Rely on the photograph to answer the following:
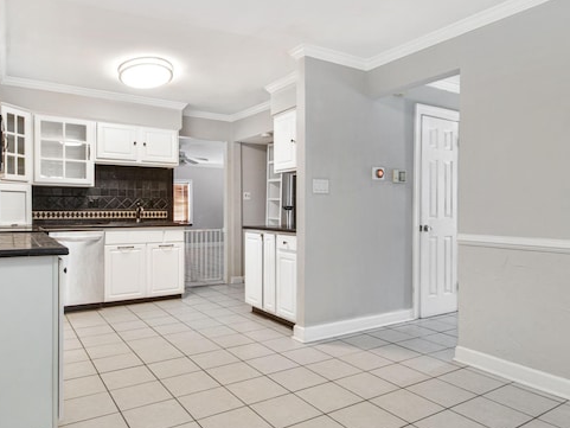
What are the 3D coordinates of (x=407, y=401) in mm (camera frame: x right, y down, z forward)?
(684, 1054, 2358)

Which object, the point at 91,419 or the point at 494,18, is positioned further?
the point at 494,18

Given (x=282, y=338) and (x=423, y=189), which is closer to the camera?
(x=282, y=338)

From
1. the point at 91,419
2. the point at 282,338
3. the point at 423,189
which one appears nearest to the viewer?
the point at 91,419

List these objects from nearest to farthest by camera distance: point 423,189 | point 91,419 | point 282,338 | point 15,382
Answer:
point 15,382 < point 91,419 < point 282,338 < point 423,189

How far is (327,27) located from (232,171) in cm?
305

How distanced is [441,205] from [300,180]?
5.40 ft

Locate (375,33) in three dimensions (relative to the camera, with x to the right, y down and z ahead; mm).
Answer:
(680, -1368, 3171)

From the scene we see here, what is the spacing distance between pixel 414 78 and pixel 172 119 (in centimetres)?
291

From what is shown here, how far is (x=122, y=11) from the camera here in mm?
2719

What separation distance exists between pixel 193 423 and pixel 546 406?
193 centimetres

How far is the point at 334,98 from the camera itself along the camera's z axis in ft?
11.7

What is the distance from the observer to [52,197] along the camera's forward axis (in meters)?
4.61

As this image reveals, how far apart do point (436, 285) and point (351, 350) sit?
4.84ft

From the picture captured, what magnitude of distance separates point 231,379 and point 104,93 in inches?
138

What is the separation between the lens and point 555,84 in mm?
2549

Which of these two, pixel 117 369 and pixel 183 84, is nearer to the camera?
pixel 117 369

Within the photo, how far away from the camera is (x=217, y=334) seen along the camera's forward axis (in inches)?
138

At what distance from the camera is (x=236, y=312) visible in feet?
14.1

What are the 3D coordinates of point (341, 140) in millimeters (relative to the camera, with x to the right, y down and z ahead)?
(489, -636, 3604)

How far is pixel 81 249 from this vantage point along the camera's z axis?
4.19 metres

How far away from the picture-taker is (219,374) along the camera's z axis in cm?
268

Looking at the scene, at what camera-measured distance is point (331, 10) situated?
2.78m
